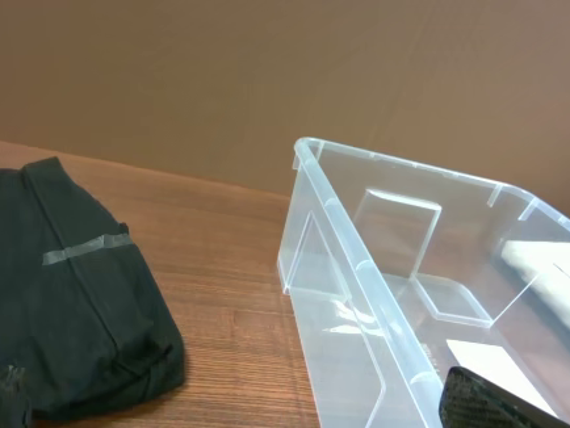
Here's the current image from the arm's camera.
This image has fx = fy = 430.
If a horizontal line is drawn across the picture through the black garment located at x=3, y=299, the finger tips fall below it.
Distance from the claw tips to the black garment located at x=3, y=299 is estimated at 9.4 inches.
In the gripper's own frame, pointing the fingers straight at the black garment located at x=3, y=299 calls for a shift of 6.1 inches to the left and 3.4 inches down.
